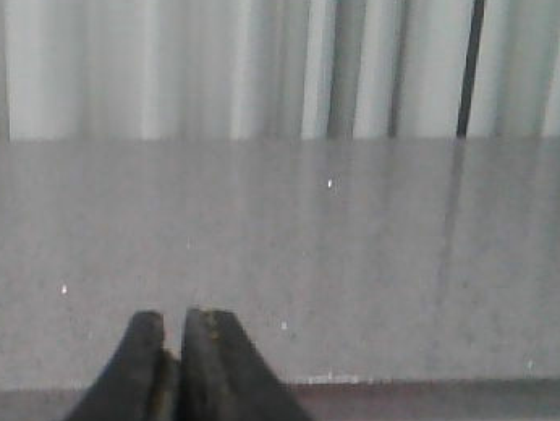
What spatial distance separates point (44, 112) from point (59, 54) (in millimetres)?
82

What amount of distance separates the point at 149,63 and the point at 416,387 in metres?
0.619

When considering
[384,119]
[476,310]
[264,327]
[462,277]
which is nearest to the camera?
[264,327]

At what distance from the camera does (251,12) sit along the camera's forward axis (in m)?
1.030

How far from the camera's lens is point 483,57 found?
1130 mm

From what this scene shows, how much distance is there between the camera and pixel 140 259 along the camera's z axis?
0.763 metres

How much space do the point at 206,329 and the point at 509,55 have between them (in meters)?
1.102

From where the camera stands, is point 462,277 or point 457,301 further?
point 462,277

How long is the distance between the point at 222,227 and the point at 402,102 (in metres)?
0.422

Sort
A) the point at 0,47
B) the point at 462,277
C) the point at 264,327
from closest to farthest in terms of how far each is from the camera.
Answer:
the point at 264,327, the point at 462,277, the point at 0,47

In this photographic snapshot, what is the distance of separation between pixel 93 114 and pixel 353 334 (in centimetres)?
57.1

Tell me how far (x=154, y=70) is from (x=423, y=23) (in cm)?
37.0

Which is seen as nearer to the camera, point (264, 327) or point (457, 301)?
point (264, 327)

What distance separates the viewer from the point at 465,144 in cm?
114.1

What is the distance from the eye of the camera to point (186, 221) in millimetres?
853

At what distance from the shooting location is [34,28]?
0.993 metres

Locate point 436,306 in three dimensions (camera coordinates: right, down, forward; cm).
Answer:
(13.3, 8.3, 71.2)

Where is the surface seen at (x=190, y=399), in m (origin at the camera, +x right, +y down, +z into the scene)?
(-0.013, 0.026, 0.112)

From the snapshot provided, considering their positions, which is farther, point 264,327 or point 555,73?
point 555,73

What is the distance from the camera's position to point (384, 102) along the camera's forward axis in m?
1.127

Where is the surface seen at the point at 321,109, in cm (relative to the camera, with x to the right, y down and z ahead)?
(5.6, -14.0, 110.5)

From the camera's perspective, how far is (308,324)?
671 mm

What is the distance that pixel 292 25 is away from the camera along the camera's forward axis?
1067 mm
